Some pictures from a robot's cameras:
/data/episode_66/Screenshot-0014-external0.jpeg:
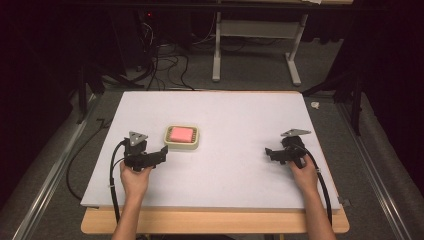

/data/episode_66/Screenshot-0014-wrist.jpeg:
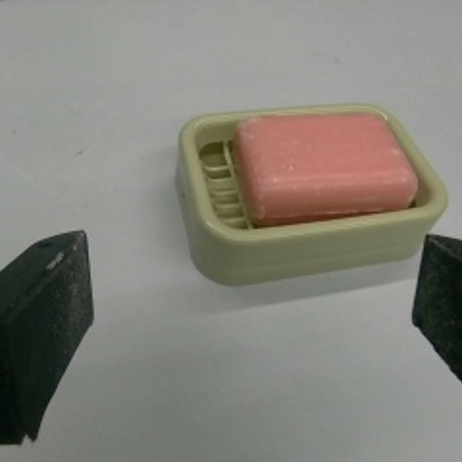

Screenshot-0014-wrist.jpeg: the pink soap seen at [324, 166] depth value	7.3 inches.
